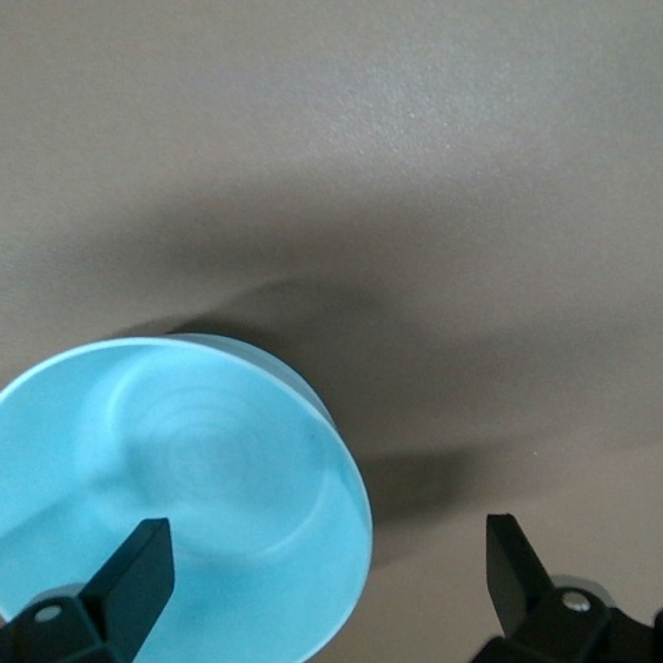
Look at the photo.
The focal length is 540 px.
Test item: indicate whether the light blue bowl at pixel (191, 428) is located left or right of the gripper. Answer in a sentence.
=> The side of the gripper that the light blue bowl at pixel (191, 428) is on is the left.
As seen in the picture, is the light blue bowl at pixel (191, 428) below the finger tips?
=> No.
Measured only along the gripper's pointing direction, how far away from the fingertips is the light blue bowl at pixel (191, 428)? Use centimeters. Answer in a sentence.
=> The light blue bowl at pixel (191, 428) lies ahead of the gripper tips, along the gripper axis, by 3.3 centimeters.
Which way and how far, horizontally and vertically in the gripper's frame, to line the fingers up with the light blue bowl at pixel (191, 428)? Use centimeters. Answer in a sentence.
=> The sideways and vertical offset from the gripper's axis to the light blue bowl at pixel (191, 428) is 5.2 centimeters to the left and 2.2 centimeters up.
